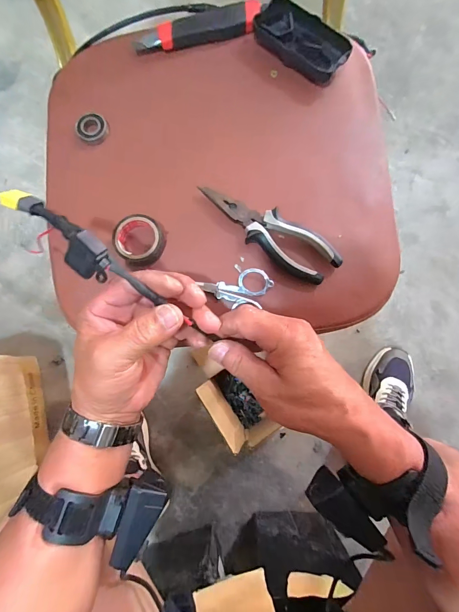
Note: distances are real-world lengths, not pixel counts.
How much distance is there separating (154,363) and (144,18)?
40.1cm

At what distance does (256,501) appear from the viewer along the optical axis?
0.74m

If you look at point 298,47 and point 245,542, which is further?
point 245,542

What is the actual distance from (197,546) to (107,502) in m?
0.53

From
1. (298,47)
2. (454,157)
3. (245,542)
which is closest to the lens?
(298,47)

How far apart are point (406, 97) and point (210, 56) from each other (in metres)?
0.67

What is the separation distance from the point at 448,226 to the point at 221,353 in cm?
78.7

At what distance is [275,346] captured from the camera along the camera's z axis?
0.25 meters

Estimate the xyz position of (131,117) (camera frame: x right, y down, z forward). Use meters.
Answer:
(-0.113, -0.216, 0.383)

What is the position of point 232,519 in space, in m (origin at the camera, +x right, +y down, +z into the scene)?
(0.007, 0.471, 0.736)

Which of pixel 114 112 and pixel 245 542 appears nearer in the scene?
pixel 114 112

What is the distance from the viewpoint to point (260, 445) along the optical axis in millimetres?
751

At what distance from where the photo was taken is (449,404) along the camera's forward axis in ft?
2.47

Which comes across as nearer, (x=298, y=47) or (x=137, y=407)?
(x=137, y=407)

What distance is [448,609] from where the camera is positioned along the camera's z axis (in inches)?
9.66

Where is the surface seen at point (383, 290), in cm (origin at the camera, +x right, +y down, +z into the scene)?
(16.0, -1.6, 34.5)

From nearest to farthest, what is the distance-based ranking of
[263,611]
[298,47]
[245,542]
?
[298,47]
[263,611]
[245,542]

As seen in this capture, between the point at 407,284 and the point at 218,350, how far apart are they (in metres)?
0.66

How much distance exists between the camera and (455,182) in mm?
806

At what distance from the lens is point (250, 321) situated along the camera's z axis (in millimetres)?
258

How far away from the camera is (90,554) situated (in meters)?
0.26

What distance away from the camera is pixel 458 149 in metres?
0.82

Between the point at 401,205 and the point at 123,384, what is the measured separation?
0.82 m
